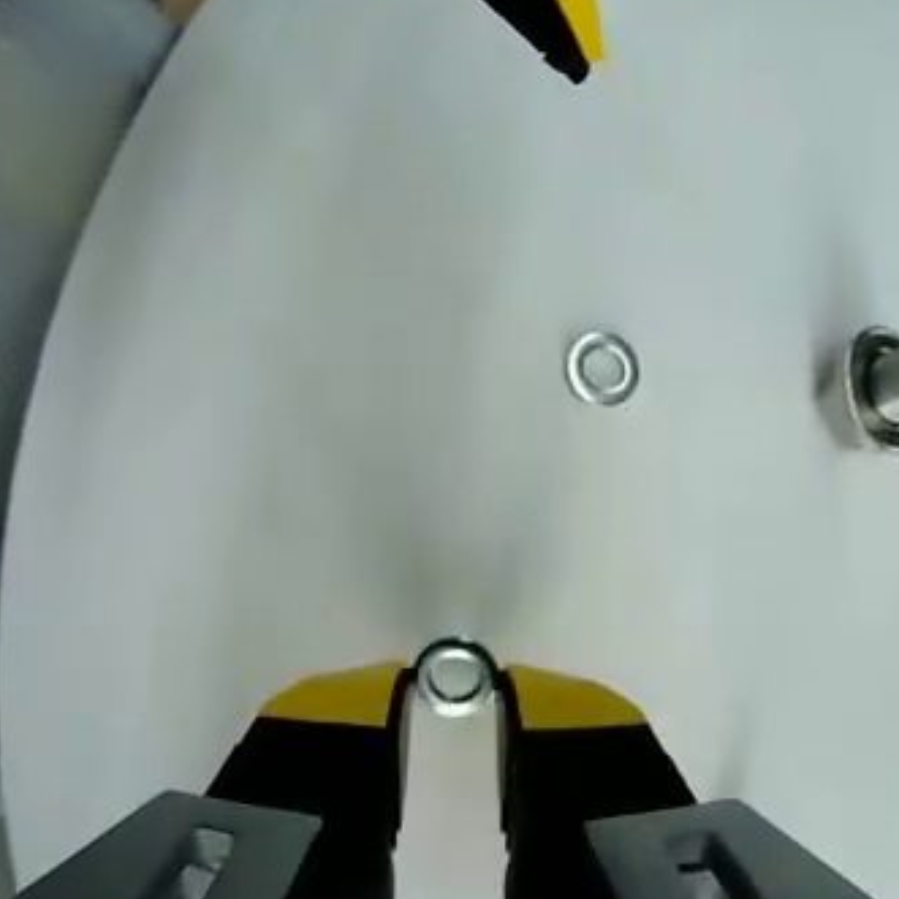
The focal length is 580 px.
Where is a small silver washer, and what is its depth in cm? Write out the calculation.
Pixel: (598, 365)
Edges: (601, 332), (601, 406)
Size in the image = 406 - 332 = 74 px
True size ≈ 1.9 cm
Distance = focal length × true size / size in the image = 580 × 1.9 / 74 = 14.9 cm
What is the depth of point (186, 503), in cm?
13.7
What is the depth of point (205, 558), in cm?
13.4
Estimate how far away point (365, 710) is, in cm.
8.3
